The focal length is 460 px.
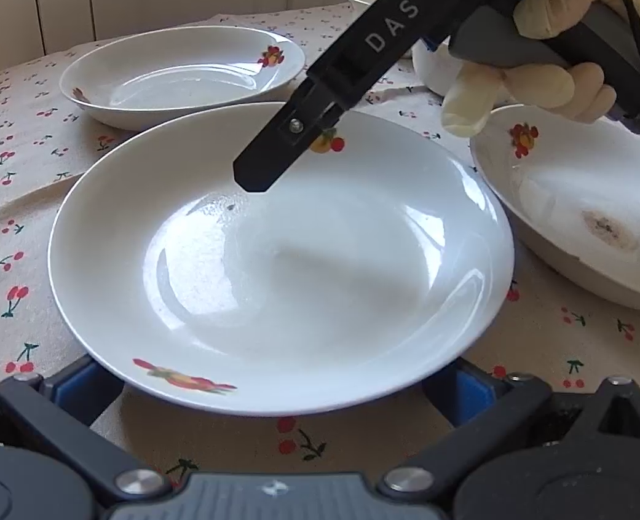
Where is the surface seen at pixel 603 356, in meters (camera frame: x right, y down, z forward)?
(0.121, 0.042, 0.165)

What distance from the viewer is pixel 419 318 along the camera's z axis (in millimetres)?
167

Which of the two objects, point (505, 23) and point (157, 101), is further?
point (157, 101)

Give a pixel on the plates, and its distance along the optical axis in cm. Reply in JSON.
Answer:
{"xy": [280, 268], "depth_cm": 18.3}

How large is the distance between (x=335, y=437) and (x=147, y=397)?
6.3 cm

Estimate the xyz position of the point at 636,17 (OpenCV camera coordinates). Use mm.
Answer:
(134, -96, 136)

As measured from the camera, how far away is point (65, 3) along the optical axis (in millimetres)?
547

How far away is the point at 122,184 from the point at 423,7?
0.140 meters

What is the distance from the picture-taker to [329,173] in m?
0.222

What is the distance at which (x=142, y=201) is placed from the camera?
18.9 centimetres

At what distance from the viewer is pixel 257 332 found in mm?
160

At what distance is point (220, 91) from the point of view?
1.079ft

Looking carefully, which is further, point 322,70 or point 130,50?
point 130,50

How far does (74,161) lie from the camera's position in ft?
0.818

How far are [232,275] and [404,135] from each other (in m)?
0.107

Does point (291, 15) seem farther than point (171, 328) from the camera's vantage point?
Yes

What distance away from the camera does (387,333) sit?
16.3 cm

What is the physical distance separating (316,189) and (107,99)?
0.200 meters
